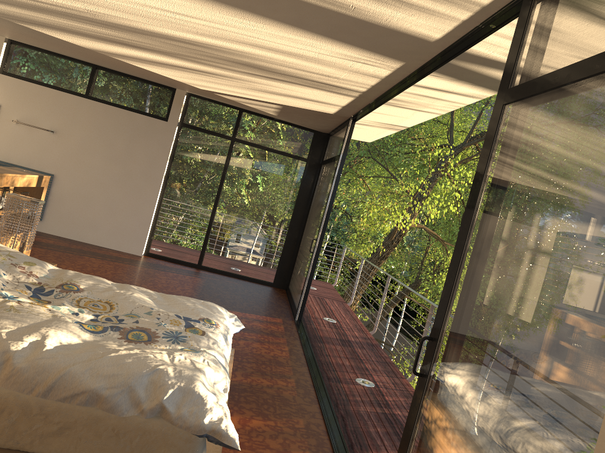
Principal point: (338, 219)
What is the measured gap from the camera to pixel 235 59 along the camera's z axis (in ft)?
12.8

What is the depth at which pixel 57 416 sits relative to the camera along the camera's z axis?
1.87 meters

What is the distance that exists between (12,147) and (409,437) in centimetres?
724

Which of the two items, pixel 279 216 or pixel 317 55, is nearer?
pixel 317 55

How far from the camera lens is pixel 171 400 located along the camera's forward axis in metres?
1.98

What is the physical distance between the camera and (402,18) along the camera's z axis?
8.67ft

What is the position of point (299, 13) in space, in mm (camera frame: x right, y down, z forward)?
(-208, -1079, 2739)

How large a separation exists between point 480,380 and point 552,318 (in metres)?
0.40

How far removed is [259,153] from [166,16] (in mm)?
4802

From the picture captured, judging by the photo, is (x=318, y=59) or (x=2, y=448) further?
(x=318, y=59)

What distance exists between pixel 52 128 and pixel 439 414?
23.5ft

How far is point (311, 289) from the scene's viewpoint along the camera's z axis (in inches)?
341

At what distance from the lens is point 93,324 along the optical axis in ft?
8.14

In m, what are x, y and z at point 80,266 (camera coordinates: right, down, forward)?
(-2.95, 0.55, 5.94)

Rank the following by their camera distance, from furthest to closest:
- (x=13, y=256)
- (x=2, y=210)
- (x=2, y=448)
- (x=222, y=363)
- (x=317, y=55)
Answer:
(x=2, y=210) → (x=317, y=55) → (x=13, y=256) → (x=222, y=363) → (x=2, y=448)

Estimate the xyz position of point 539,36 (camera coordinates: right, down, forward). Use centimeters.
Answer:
(75, -68, 194)

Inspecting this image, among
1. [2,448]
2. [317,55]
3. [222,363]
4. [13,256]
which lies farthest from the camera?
[317,55]

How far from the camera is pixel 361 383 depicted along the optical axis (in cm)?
449

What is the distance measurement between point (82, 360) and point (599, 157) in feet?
6.30

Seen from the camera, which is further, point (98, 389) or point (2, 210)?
point (2, 210)

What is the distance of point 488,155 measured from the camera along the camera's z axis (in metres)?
2.09

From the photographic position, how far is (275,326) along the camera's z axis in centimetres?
568

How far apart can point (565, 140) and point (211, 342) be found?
6.32 feet
